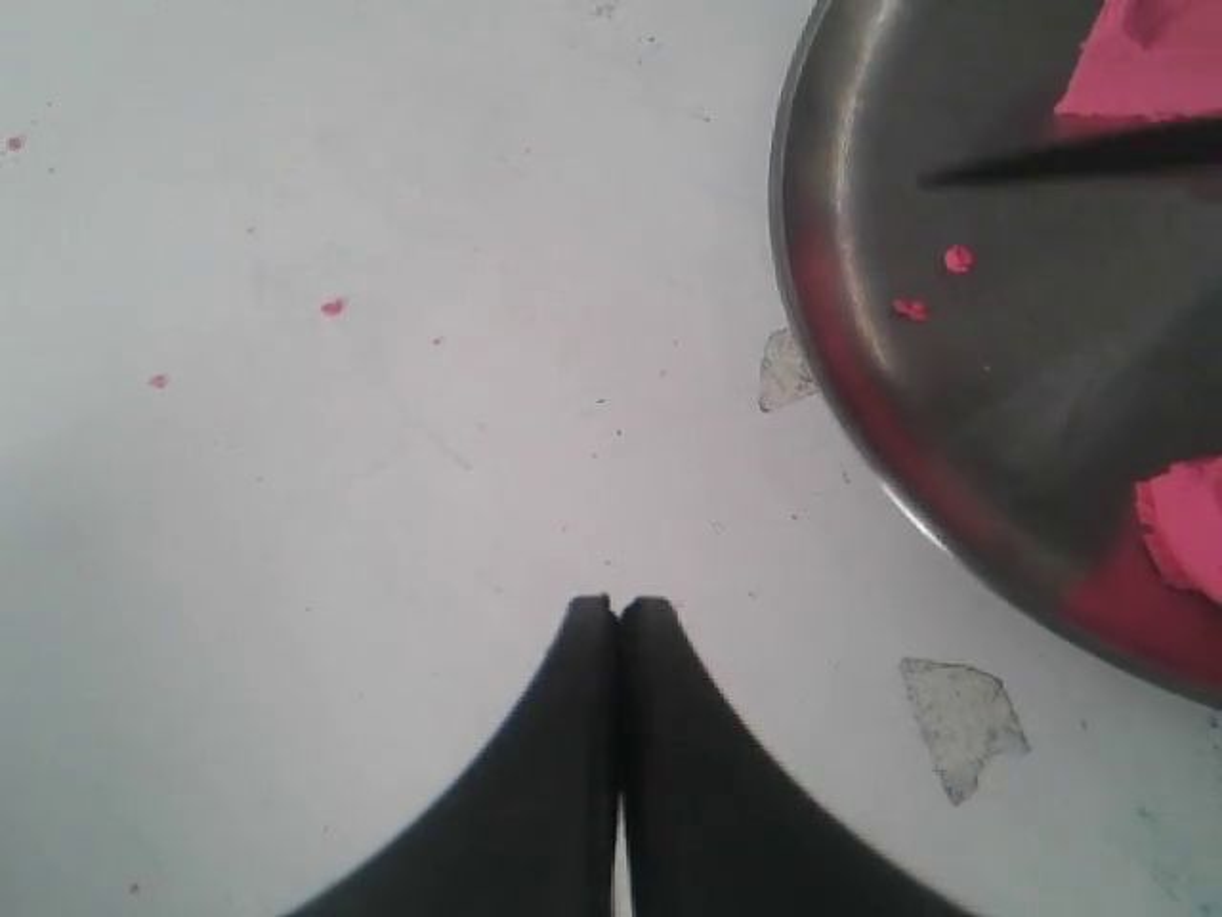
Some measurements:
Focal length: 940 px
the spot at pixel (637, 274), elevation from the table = 0.0 inches
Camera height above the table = 9.3 inches
